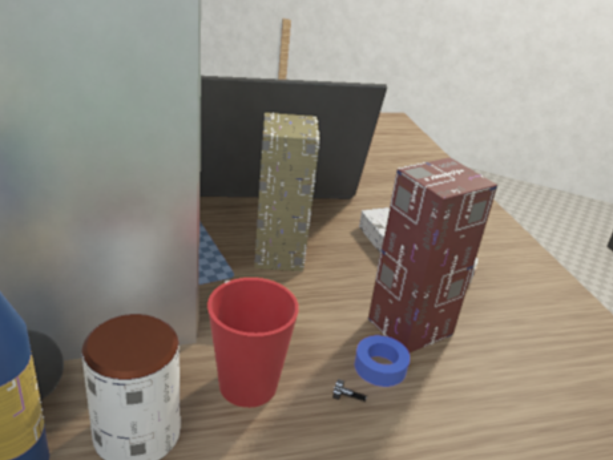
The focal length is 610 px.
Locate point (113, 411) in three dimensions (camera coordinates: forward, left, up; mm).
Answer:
(469, 149, -140)

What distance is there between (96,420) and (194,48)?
1.003ft

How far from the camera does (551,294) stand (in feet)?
2.568

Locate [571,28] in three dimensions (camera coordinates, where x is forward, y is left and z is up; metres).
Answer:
(2.606, -1.114, 0.850)

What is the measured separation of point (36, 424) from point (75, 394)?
9.9 cm

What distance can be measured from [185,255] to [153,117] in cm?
14.3

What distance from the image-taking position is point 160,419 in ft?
1.607

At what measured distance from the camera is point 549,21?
103.34 inches

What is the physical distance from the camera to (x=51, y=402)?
1.829 ft

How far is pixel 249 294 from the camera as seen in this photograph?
0.585 m

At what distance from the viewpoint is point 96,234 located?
1.768ft

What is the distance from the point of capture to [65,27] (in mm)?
442

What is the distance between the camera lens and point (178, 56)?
47.8cm

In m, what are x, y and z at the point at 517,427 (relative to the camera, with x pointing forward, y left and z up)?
(0.591, -0.201, -0.188)

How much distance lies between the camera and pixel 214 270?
75.3 cm
